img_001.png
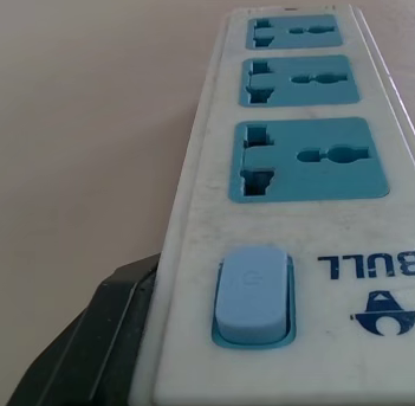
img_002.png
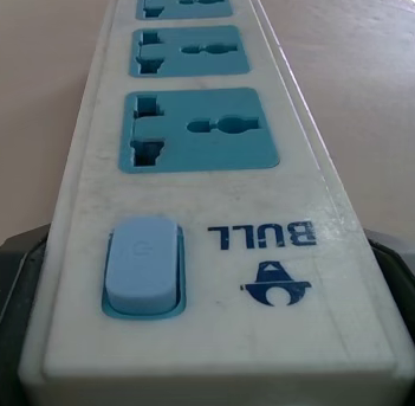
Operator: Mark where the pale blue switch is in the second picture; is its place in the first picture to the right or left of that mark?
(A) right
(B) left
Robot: (A)
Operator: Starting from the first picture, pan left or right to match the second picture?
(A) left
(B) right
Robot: (B)
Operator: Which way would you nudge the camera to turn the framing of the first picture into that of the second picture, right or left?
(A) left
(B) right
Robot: (B)
